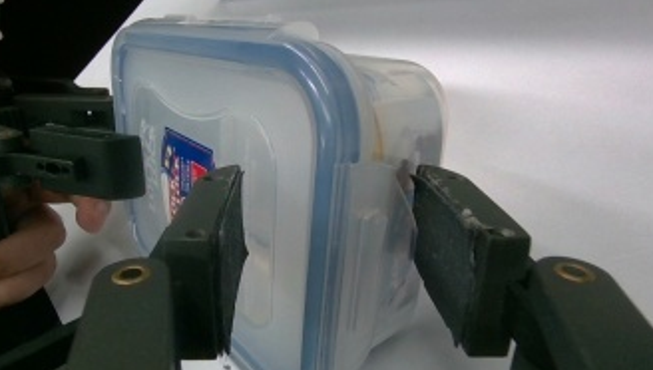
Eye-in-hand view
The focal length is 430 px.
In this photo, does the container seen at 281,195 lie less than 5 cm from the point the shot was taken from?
No

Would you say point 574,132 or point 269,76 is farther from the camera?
point 574,132

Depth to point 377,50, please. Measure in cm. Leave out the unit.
21.9

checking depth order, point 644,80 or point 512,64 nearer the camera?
point 644,80

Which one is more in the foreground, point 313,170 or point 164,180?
point 313,170

